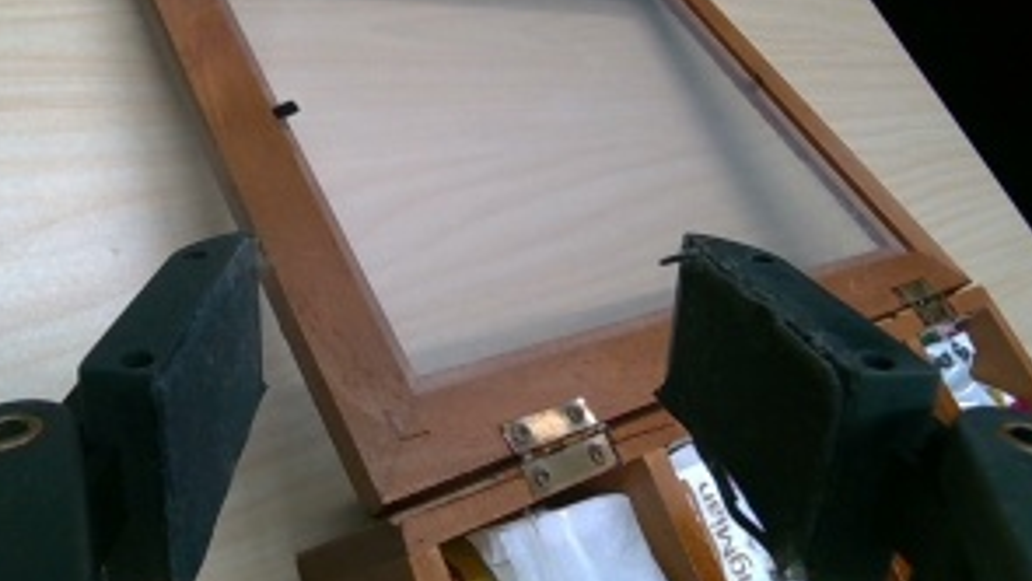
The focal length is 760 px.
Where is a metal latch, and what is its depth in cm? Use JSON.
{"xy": [557, 439], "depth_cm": 15.6}
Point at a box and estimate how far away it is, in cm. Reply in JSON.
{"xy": [491, 106], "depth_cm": 27.4}
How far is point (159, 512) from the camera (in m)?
0.071
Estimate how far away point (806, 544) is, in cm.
7.4
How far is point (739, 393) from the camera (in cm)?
8.6
